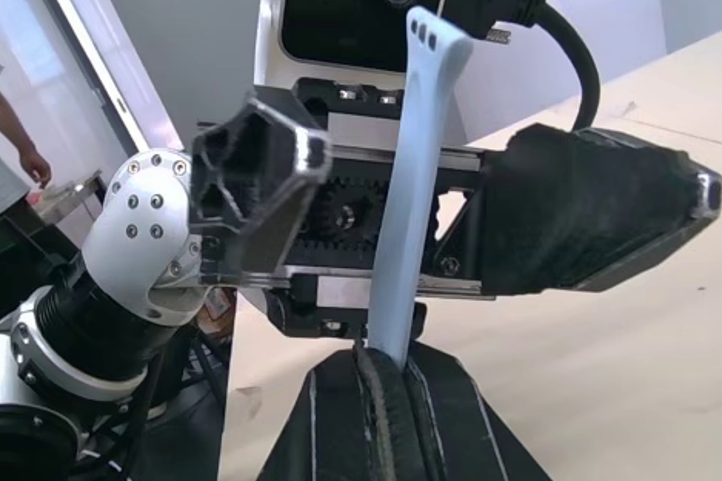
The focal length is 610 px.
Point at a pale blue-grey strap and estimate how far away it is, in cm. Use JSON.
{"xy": [414, 178], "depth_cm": 7.9}
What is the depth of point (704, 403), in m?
0.242
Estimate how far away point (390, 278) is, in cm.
8.4
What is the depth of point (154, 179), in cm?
24.0
